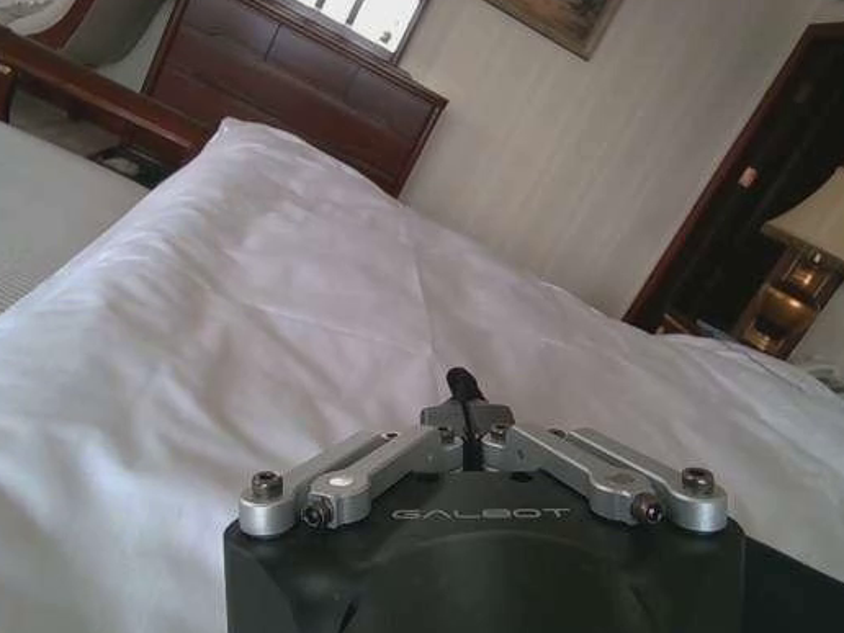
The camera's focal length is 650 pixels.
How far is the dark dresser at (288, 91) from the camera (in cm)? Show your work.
True span ≈ 114.5 cm
Opposite edges: (167, 28), (416, 158)
Apparent span = sqrt((416 - 167)^2 + (158 - 28)^2) = 281 px
Distance = focal length * true span / apparent span = 650 * 114.5 / 281 = 264.9 cm
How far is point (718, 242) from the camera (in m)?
3.53
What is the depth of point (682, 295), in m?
3.62
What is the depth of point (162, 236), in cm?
61.9
